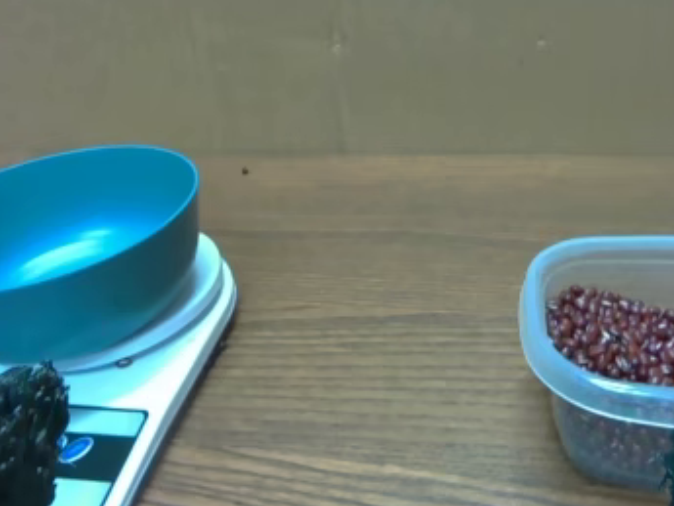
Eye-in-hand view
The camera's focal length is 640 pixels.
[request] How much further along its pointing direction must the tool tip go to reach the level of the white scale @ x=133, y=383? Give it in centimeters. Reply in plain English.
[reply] The fingertips would come level with the white scale @ x=133, y=383 after a forward move of 18.7 cm.
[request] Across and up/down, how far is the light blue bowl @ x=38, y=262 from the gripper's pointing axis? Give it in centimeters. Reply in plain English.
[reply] The sideways and vertical offset from the gripper's axis to the light blue bowl @ x=38, y=262 is 22.5 cm left and 15.7 cm down.
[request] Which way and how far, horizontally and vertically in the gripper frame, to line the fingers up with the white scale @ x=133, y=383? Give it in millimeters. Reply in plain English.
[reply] To center the white scale @ x=133, y=383 on the tool axis, the gripper moves 132 mm left and 174 mm down.
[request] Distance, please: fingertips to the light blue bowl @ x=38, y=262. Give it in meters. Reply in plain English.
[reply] The gap between the jaw tips and the light blue bowl @ x=38, y=262 is about 0.390 m.
